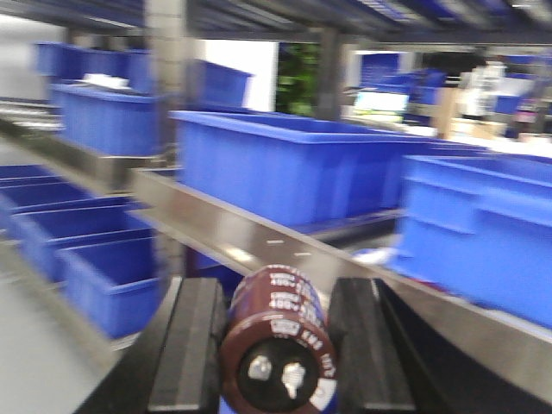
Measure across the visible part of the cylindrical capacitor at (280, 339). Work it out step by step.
Actual size ≈ 2.6 cm
Edge pixels: (224, 339), (329, 339)
Apparent size = 329 - 224 = 105 px
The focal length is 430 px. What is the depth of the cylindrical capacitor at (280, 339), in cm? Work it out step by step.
Distance = focal length × actual size / apparent size = 430 × 2.6 / 105 = 10.6 cm
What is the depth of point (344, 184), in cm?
76.0
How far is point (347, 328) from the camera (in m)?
0.101
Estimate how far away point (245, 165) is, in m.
0.740
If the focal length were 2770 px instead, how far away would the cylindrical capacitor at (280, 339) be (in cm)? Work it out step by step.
Distance = focal length × actual size / apparent size = 2770 × 2.6 / 105 = 68.6 cm
